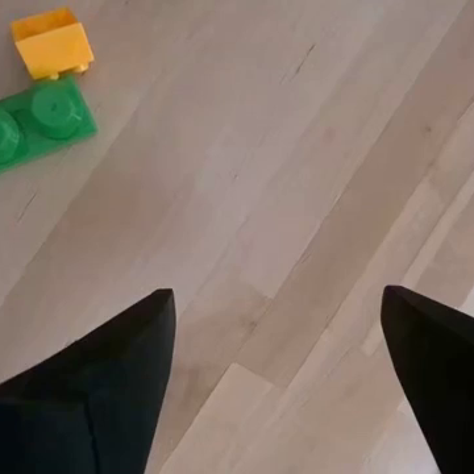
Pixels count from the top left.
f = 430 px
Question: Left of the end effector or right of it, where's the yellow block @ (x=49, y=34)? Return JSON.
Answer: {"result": "left"}

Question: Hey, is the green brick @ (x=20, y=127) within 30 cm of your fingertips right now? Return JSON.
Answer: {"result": true}

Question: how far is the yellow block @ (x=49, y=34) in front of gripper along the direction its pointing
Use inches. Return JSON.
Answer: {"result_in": 4.9}

